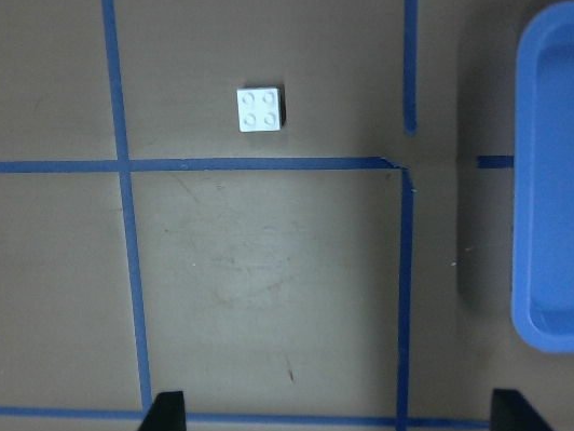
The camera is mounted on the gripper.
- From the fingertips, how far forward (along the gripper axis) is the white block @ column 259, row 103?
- 0.251 m
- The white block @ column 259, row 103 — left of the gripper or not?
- yes
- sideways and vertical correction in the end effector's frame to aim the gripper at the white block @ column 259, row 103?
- left 0.046 m and up 0.121 m
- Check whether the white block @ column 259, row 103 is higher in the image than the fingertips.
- yes
